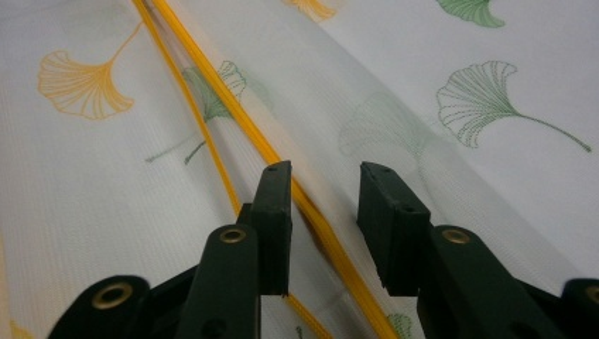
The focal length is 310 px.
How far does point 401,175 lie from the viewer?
4.64 inches

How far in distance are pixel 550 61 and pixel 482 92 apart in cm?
4.3

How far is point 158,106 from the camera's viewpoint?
0.138 m

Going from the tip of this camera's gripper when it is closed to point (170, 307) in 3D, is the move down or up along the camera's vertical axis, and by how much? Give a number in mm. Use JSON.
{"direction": "down", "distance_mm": 21}

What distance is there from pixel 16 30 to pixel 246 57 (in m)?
0.131

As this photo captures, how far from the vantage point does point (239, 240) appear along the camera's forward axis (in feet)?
0.219

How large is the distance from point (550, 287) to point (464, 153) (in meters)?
0.053

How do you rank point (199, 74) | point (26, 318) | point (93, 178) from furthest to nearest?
point (199, 74), point (93, 178), point (26, 318)

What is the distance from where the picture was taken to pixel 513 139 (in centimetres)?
12.5

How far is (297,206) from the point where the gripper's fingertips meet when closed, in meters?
0.011

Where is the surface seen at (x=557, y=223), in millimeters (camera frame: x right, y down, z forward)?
(91, 19, 107)

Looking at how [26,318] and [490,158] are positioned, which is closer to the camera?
[26,318]

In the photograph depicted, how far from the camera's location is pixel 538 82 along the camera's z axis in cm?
14.1

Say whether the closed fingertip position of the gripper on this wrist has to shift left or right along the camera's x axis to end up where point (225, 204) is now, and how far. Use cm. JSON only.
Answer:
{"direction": "left", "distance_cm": 3.6}

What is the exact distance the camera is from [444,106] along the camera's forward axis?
134 millimetres

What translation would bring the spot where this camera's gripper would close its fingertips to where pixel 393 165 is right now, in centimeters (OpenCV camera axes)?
(2.8, -1.0, 0.8)

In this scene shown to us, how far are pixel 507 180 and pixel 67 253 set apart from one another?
0.163m

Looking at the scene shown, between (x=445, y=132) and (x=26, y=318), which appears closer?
(x=26, y=318)

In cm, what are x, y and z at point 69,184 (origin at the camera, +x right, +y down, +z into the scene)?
(-9.0, 0.6, 12.0)

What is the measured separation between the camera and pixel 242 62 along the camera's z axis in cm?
15.0

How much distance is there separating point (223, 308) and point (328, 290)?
5.6 cm

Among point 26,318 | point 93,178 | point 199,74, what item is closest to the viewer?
point 26,318

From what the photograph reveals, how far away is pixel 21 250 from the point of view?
107 mm

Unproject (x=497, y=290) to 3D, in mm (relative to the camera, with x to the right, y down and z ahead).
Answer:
(36, 21, 54)

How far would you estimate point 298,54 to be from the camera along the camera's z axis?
0.501 feet

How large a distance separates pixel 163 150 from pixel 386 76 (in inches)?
4.14
